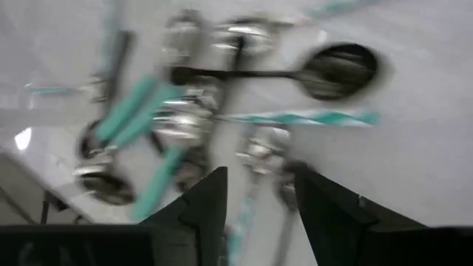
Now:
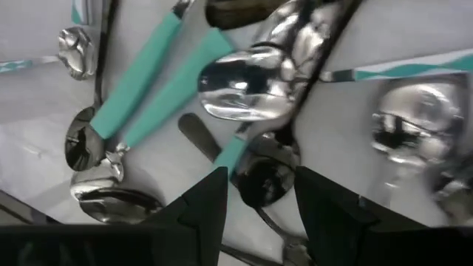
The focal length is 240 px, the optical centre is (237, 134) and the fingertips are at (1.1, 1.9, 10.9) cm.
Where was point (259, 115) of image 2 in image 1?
[188, 136]
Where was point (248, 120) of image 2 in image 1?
[183, 138]
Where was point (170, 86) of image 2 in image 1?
[143, 113]
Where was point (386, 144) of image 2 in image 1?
[251, 159]
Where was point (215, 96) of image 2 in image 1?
[164, 124]
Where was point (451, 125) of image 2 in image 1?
[284, 151]
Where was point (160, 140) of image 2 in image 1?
[135, 145]
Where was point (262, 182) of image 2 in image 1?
[186, 176]
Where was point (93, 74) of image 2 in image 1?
[105, 99]
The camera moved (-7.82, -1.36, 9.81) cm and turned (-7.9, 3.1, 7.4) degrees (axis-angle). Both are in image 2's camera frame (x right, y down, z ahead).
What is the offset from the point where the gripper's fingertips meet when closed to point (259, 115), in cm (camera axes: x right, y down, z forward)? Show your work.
In image 1: (188, 136)
Lens distortion: small
Corrected for the turn = (188, 136) rotated by (7.9, -3.1, -7.4) degrees = (172, 110)
Shift in x = 172 - 259 = -87 px
Pixels from centre = 172 - 237 = -65 px
Depth = (focal length · move right - pixels from centre · move ahead) / shift = (240 · (-7.82) - (-65) · 9.81) / (-87) = (-1876.8 - (-637.65)) / (-87) = -1239.15 / (-87) = 14.2 cm
Right of the camera = (x - centre x) · depth / focal length = (259 - 237) · 14.2 / 240 = 1.3 cm
Down from the camera = (y - centre y) · depth / focal length = (115 - 134) · 14.2 / 240 = -1.1 cm
From the fingertips = (right, down, depth) - fingertips = (1.3, -1.1, 14.2) - (1.1, 1.9, 10.9) = (0.2, -3.0, 3.3) cm
Would closing now pinch that exact spot? no
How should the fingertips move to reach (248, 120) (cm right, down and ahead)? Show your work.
In image 1: (183, 138)
Lens distortion: small
Corrected for the turn = (183, 138) rotated by (7.9, -3.1, -7.4) degrees = (168, 113)
Shift in x = 168 - 248 = -80 px
Pixels from centre = 168 - 237 = -69 px
Depth = (focal length · move right - pixels from centre · move ahead) / shift = (240 · (-7.82) - (-69) · 9.81) / (-80) = (-1876.8 - (-676.89)) / (-80) = -1199.91 / (-80) = 15.0 cm
Right of the camera = (x - centre x) · depth / focal length = (248 - 237) · 15.0 / 240 = 0.7 cm
Down from the camera = (y - centre y) · depth / focal length = (120 - 134) · 15.0 / 240 = -0.9 cm
From the fingertips = (right, down, depth) - fingertips = (0.7, -0.9, 15.0) - (1.1, 1.9, 10.9) = (-0.4, -2.8, 4.1) cm
Would closing now pinch that exact spot? no
